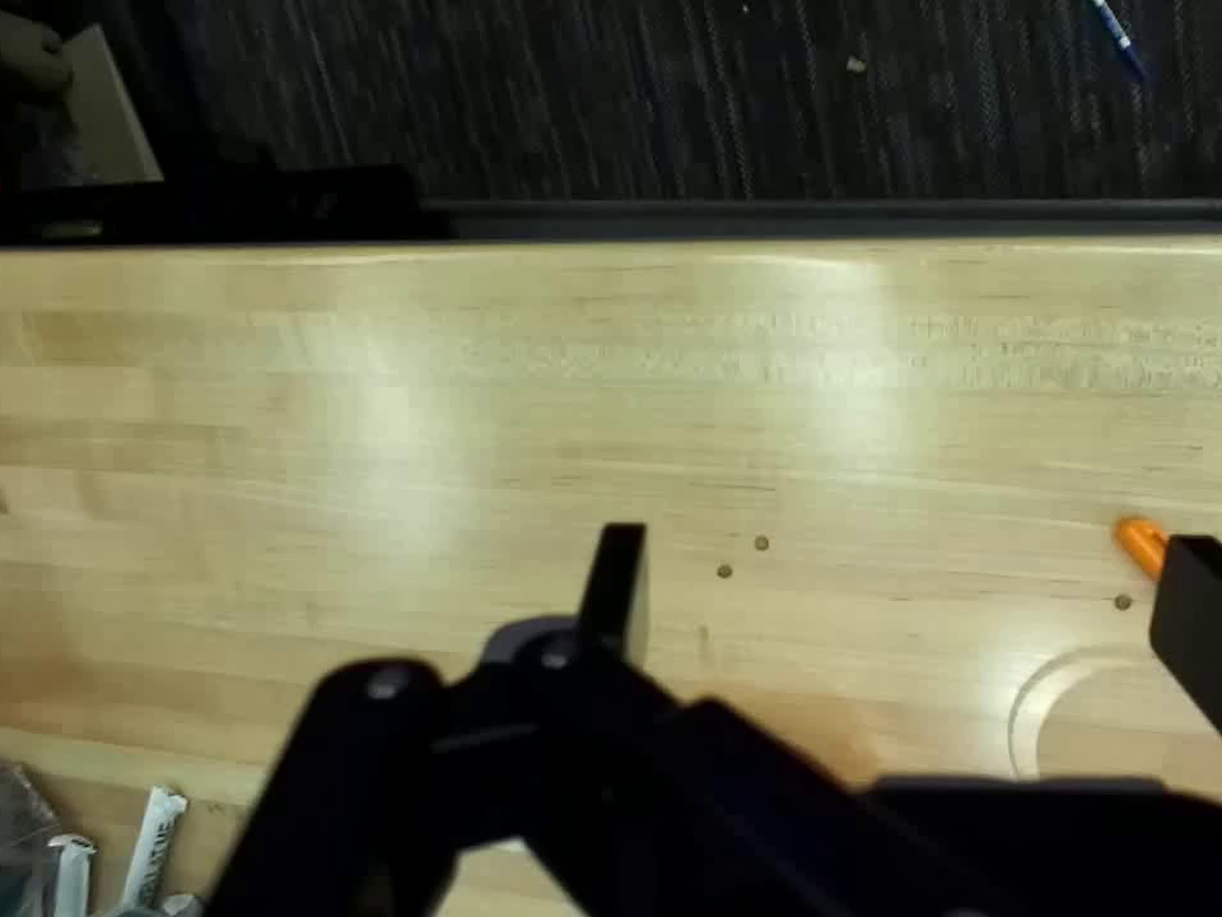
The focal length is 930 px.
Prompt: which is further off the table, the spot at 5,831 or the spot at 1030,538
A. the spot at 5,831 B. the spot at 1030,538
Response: A

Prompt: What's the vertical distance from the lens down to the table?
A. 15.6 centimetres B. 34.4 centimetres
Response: B

